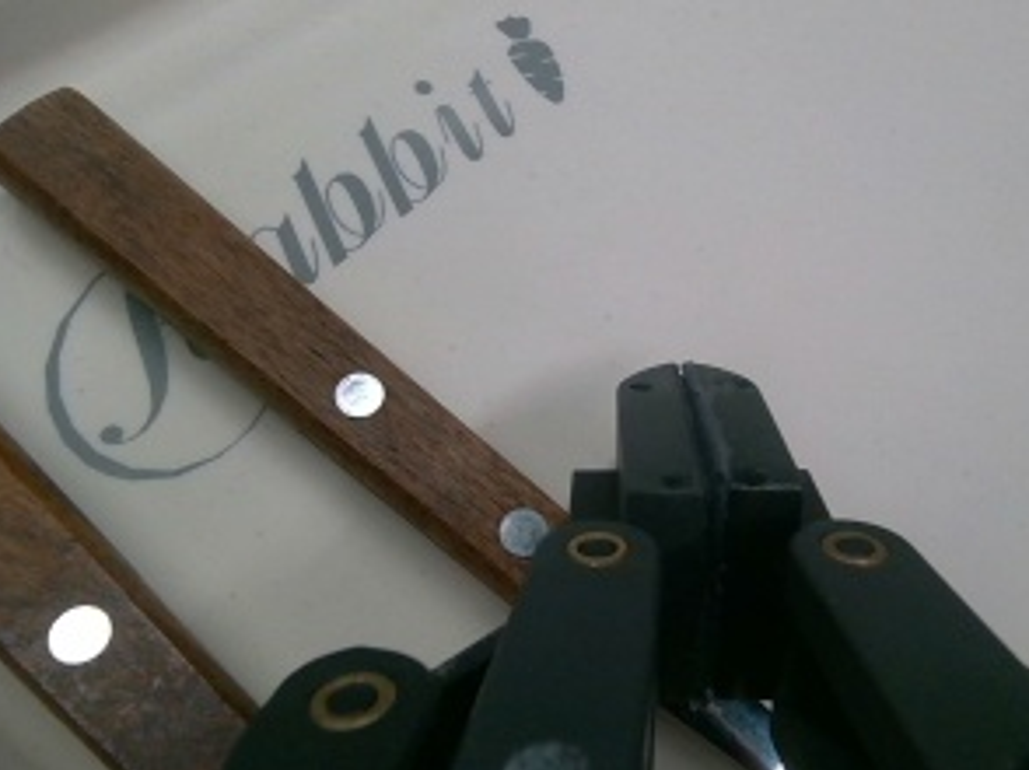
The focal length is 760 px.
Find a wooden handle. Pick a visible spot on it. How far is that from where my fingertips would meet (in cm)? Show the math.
Where the fingertips would meet: at (669, 433), depth: about 11.2 cm
Wooden handle: at (64, 155), depth: about 10.0 cm
Forward = object depth - fingertip depth = 10.0 - 11.2 = -1.2 cm
Right of the fingertips: about -8.2 cm
Down from the fingertips: about -3.7 cm
Total distance = sqrt(forward^2 + right^2 + down^2) = sqrt((-1.2)^2 + (-8.2)^2 + (-3.7)^2) = 9.1 cm
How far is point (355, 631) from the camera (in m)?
0.10
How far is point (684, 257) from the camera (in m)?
0.13
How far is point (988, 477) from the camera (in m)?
0.13
